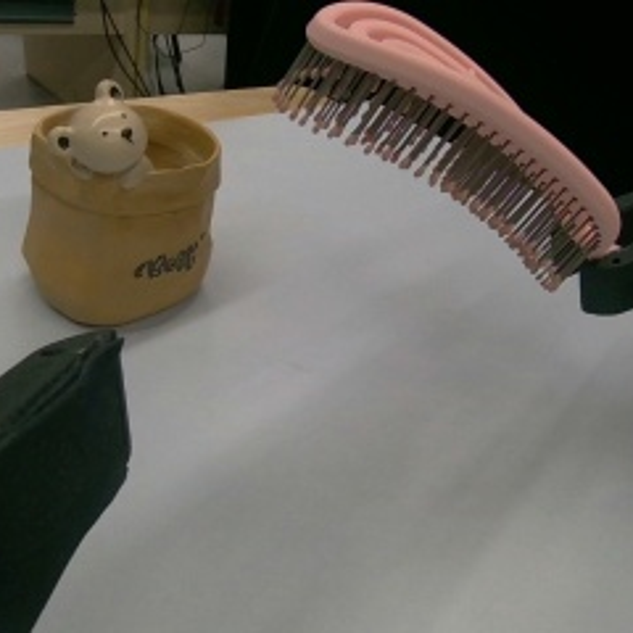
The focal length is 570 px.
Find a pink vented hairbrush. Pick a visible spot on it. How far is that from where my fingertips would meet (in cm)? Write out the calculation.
Where the fingertips would meet: at (384, 354), depth ≈ 11.4 cm
Pink vented hairbrush: at (383, 85), depth ≈ 14.8 cm
Forward = object depth − fingertip depth = 14.8 − 11.4 = 3.4 cm
Right of the fingertips ≈ 0.3 cm
Down from the fingertips ≈ -6.8 cm
Total distance = √(forward² + right² + down²) = √(3.4² + 0.3² + (-6.8)²) = 7.6 cm
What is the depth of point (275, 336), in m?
0.29
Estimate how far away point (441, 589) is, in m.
0.21
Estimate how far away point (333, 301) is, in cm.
32.3
